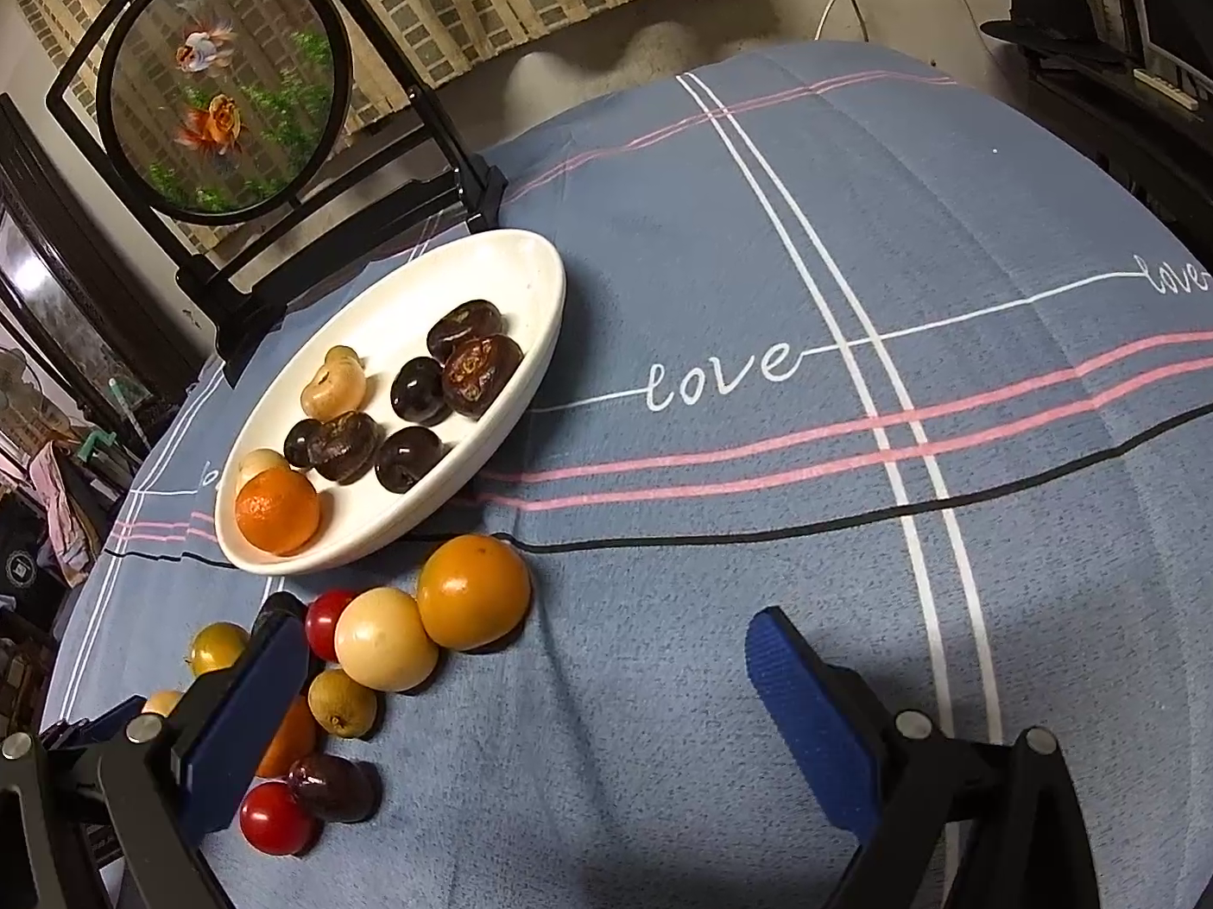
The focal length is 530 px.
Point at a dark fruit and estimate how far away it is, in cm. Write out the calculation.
Location: (476, 318)
Edges: (427, 347), (497, 309)
Span in pixels = √((497 − 427)² + (347 − 309)²) = 80 px
Physical span ≈ 4.4 cm
Depth = focal length × physical span ÷ span in pixels = 530 × 4.4 ÷ 80 = 29.1 cm
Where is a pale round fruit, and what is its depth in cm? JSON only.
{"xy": [386, 649], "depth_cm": 17.0}
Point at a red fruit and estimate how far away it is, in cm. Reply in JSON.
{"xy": [275, 825], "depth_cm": 14.7}
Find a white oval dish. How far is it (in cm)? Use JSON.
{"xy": [515, 272], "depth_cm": 30.2}
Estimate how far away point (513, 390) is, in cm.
20.4
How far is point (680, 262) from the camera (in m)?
0.25
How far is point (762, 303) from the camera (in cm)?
20.7
